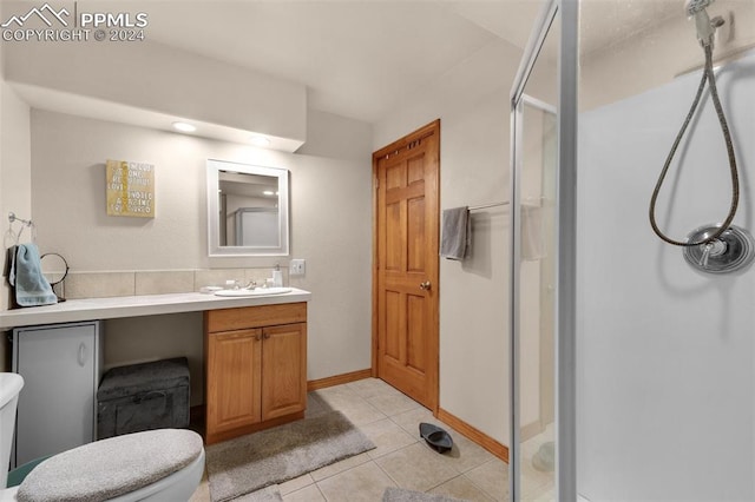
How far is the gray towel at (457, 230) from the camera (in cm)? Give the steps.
Opposite edges: (457, 207), (455, 260)
Physical span ≈ 34.8 cm
Apparent span = √((457 - 455)² + (260 - 207)²) = 53 px
Focal length ≈ 310 px
Depth = focal length · physical span / apparent span = 310 · 34.8 / 53 = 203.5 cm
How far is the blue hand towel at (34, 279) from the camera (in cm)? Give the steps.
Opposite edges: (20, 243), (38, 306)
Physical span ≈ 34.2 cm
Apparent span = √((38 - 20)² + (306 - 243)²) = 66 px
Depth = focal length · physical span / apparent span = 310 · 34.2 / 66 = 160.6 cm
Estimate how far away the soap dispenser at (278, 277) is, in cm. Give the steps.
Opposite edges: (277, 264), (278, 287)
Physical span ≈ 17.8 cm
Apparent span = √((278 - 277)² + (287 - 264)²) = 23 px
Depth = focal length · physical span / apparent span = 310 · 17.8 / 23 = 239.9 cm
